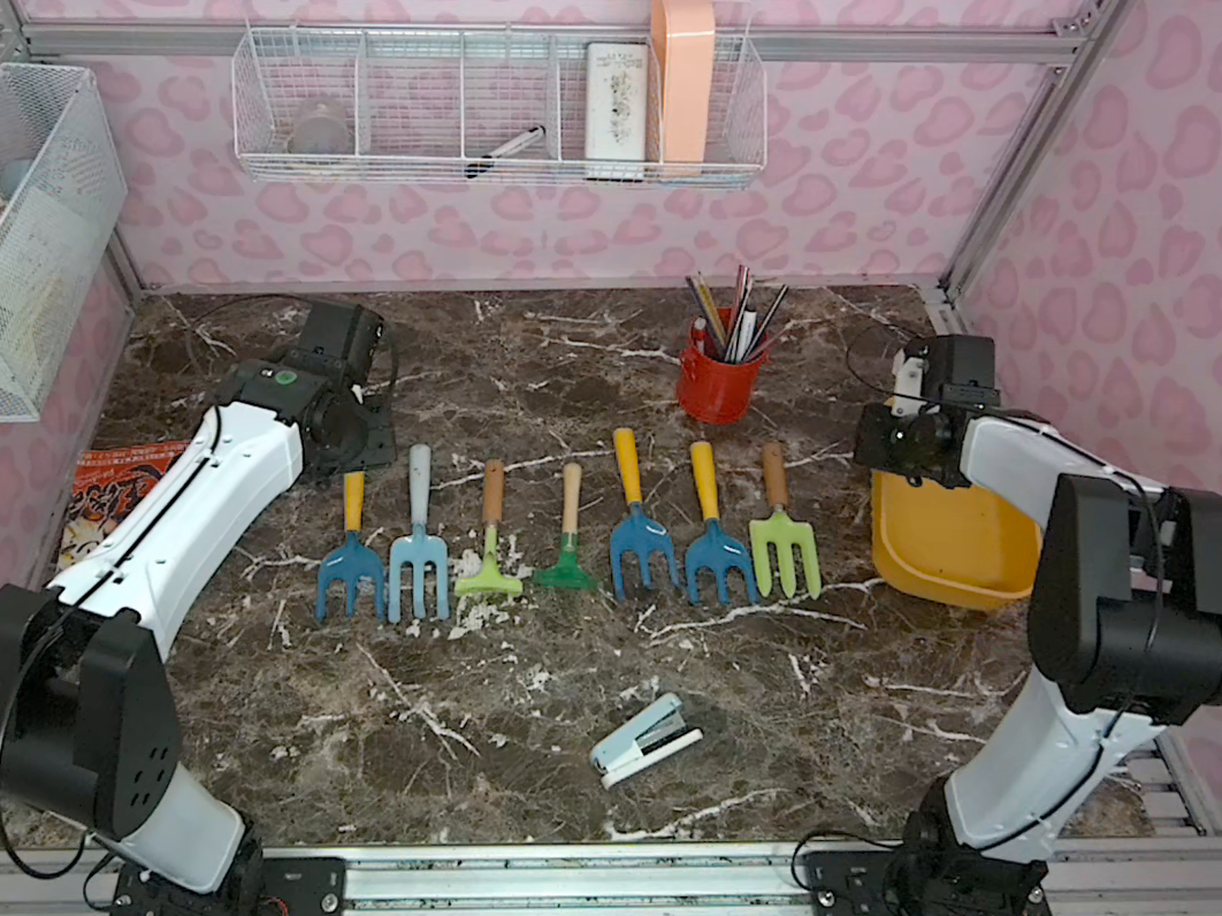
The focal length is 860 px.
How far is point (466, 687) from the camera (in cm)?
87.5
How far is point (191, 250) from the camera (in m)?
1.225
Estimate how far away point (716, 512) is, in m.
0.986
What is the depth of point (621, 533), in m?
0.976
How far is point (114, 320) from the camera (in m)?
1.247
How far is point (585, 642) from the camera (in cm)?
90.1
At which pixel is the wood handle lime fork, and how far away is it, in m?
(780, 529), 0.985 m
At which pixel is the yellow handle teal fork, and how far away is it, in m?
(348, 560), 0.964 m
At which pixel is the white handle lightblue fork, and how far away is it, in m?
(419, 549), 0.972 m
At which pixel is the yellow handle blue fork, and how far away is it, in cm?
(638, 533), 97.9 cm
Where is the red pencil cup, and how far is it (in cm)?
(713, 390), 105.0 cm
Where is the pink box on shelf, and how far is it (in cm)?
(685, 25), 82.9 cm
